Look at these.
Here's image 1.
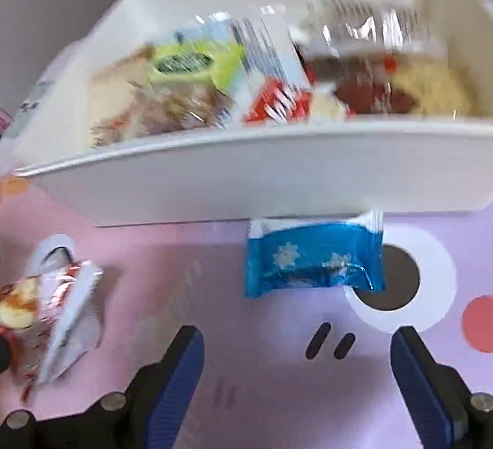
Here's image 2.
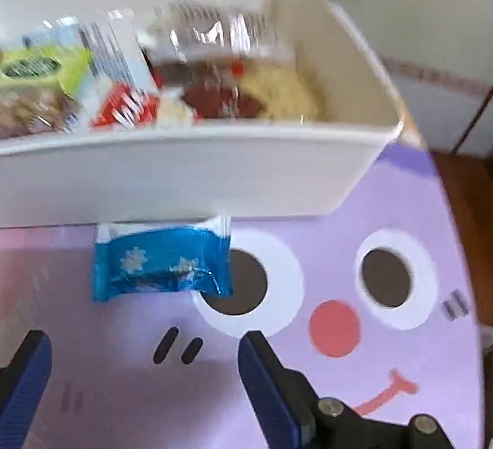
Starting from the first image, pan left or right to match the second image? Right
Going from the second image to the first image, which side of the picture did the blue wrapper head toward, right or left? Right
